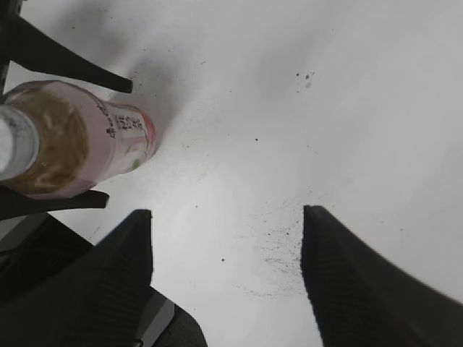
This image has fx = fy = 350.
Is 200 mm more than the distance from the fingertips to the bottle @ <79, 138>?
Yes
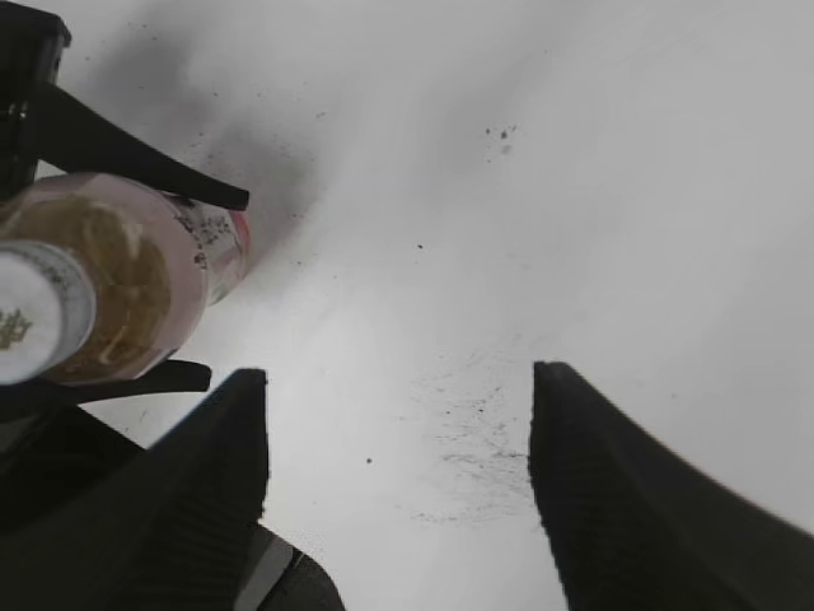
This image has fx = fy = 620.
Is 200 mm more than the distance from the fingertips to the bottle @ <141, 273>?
Yes
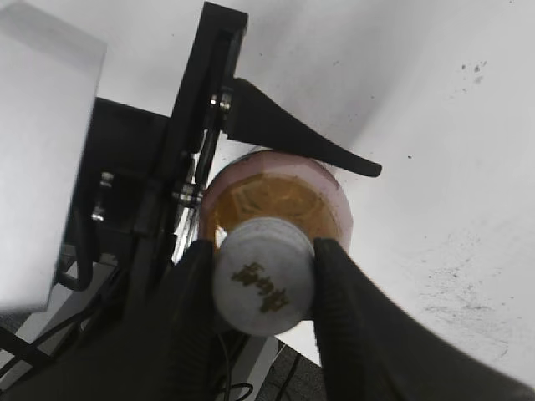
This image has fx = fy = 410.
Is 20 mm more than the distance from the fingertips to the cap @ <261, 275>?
Yes
